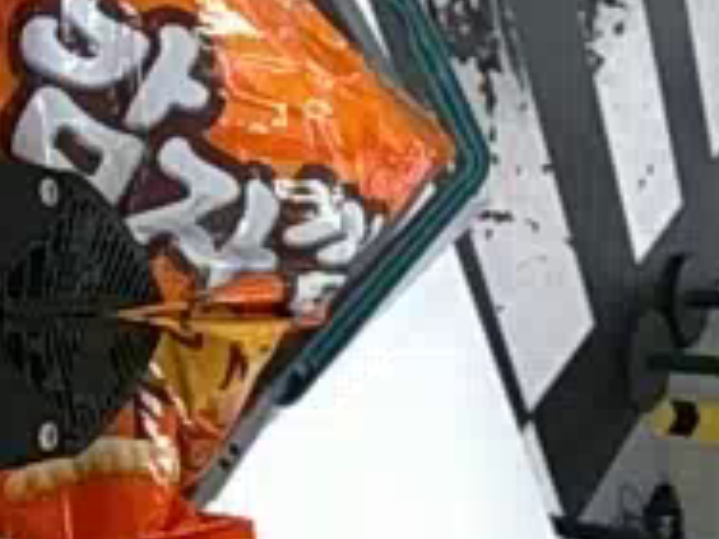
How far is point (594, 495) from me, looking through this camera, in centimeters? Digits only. 237.9
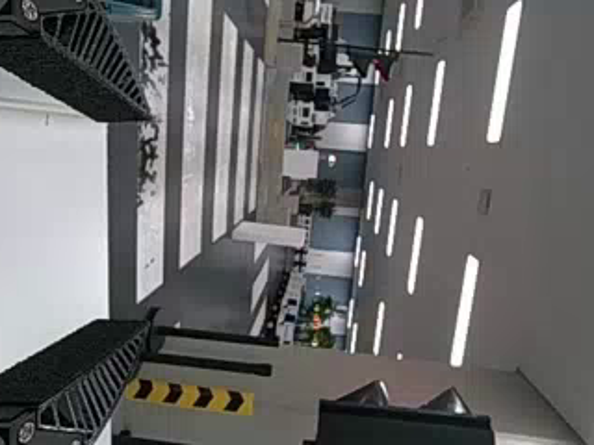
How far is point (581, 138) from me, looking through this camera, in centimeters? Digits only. 256.3
